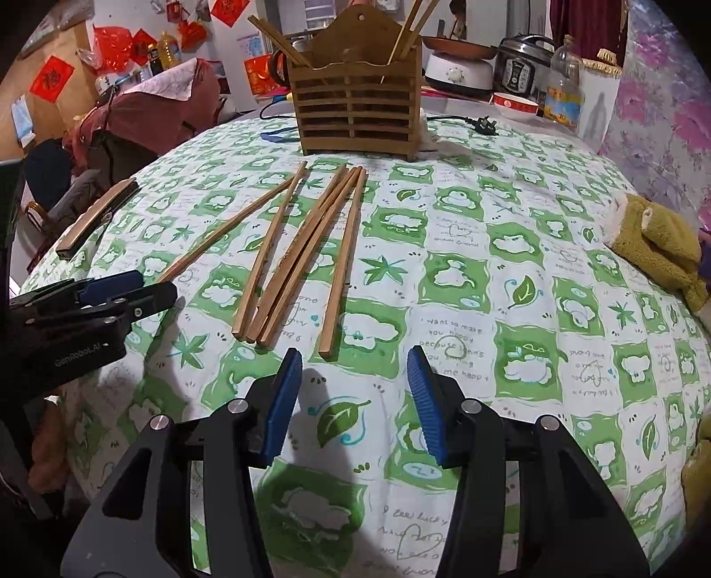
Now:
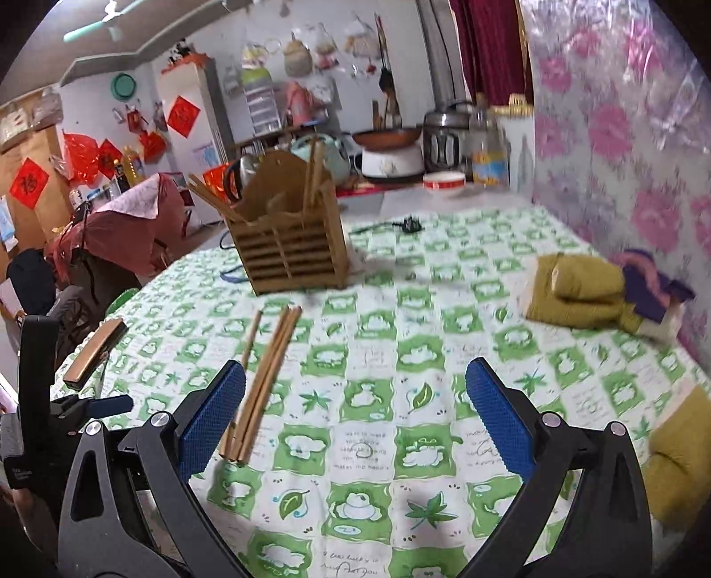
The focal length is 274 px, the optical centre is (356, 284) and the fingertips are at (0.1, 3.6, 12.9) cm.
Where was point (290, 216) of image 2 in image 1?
[370, 66]
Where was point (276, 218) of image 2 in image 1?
[352, 66]
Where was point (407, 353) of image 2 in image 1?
[500, 238]
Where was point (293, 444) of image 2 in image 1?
[349, 325]
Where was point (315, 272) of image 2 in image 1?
[384, 135]
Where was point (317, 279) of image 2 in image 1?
[384, 144]
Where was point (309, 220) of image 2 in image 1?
[392, 74]
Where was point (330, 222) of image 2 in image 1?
[416, 82]
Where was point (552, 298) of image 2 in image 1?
[640, 237]
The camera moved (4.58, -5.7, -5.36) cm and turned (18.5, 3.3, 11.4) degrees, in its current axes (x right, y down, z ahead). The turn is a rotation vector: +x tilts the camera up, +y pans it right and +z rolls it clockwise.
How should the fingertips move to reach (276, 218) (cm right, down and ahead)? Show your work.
Match in image 1: (352, 66)
Lens distortion: too large to triangulate
Depth by eye ≈ 32.8 cm
Right of the camera ≈ -10.0 cm
Down from the camera ≈ -8.3 cm
Offset = (right, down, depth) - fingertips = (-10.0, -8.3, 32.8) - (0.1, 3.6, 12.9) = (-10.1, -11.9, 19.9) cm
Between the fingers? no
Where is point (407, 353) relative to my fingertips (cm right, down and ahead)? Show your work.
Match in image 1: (500, 238)
Lens distortion: too large to triangulate
Depth by eye ≈ 24.6 cm
Right of the camera ≈ 4.7 cm
Down from the camera ≈ 6.4 cm
Offset = (right, down, depth) - fingertips = (4.7, 6.4, 24.6) - (0.1, 3.6, 12.9) = (4.6, 2.8, 11.7) cm
Between the fingers? no
